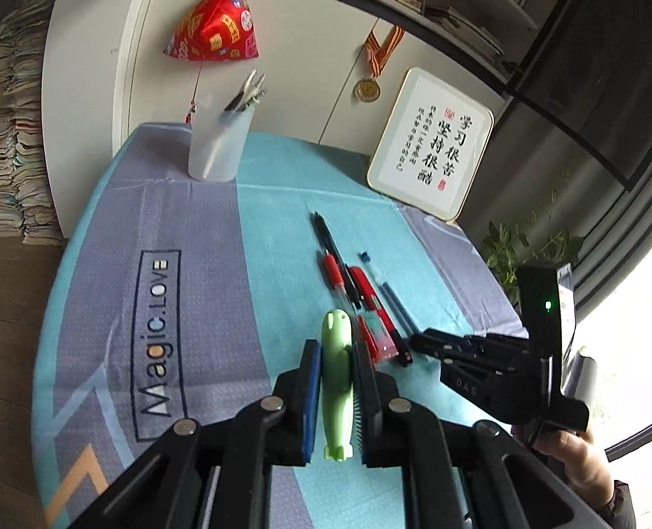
Work out how far the green highlighter at [336, 379] is from the table at [107, 300].
[a] 5 cm
[b] 19 cm
[c] 10 cm
[d] 36 cm
b

Distance of the green highlighter at [336, 379] from the lens?
[a] 7 cm
[b] 11 cm
b

Need the farther of the surface at [124, 364] and the table at [107, 300] from the camera.
[a] the surface at [124, 364]
[b] the table at [107, 300]
b

The surface at [550, 256] — depth?
[a] 62 cm
[b] 292 cm
[c] 135 cm
[d] 635 cm
a

